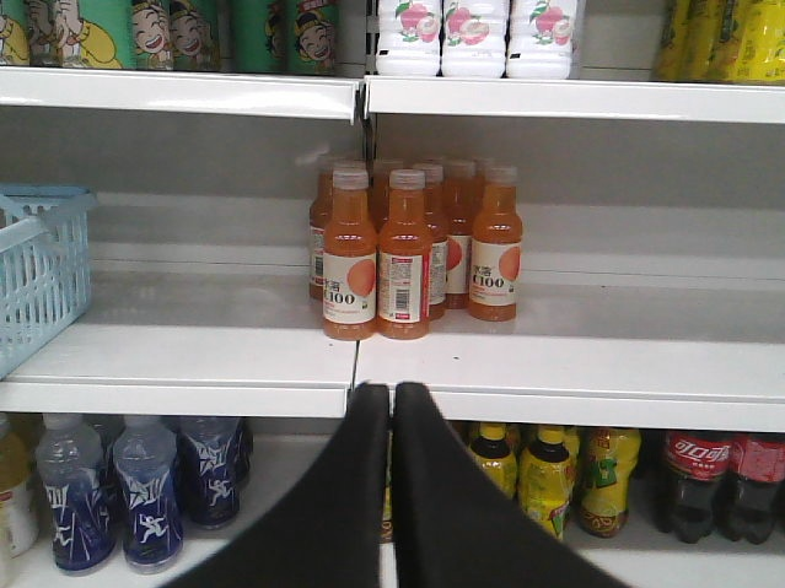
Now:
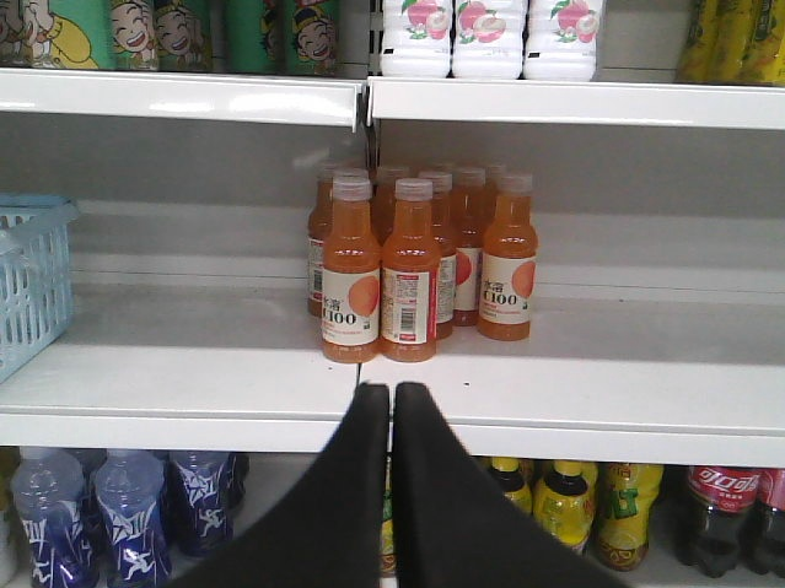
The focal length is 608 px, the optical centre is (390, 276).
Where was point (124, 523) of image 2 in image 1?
[140, 489]
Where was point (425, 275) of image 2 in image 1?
[418, 258]
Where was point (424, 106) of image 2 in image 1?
[415, 101]
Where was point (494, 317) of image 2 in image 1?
[483, 299]
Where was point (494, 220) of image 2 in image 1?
[482, 209]
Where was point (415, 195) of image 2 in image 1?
[409, 185]
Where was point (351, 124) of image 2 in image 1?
[350, 118]
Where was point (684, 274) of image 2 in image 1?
[663, 261]
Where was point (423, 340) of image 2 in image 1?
[416, 319]
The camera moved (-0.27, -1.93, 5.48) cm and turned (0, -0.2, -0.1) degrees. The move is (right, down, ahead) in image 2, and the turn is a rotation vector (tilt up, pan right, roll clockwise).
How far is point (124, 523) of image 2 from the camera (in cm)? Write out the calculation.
In image 1: (140, 489)
Lens distortion: small
With the camera's turn undone = (140, 489) rotated by (0, 0.2, 0.1) degrees = (142, 488)
Disparity in y = 488 - 523 = -35 px
Pixels from centre = 488 - 276 = 212 px
Depth = (focal length * move down - pixels from centre * move ahead) / disparity = (608 * (-1.93) - 212 * 5.48) / (-35) = (-1173.44 - 1161.76) / (-35) = -2335.2 / (-35) = 66.7 cm
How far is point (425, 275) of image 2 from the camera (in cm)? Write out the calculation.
In image 1: (418, 258)
Lens distortion: small
With the camera's turn undone = (418, 258) rotated by (0, 0.2, 0.1) degrees = (420, 258)
Disparity in y = 258 - 275 = -17 px
Pixels from centre = 258 - 276 = -18 px
Depth = (focal length * move down - pixels from centre * move ahead) / disparity = (608 * (-1.93) - (-18) * 5.48) / (-17) = (-1173.44 - (-98.64)) / (-17) = -1074.8 / (-17) = 63.2 cm
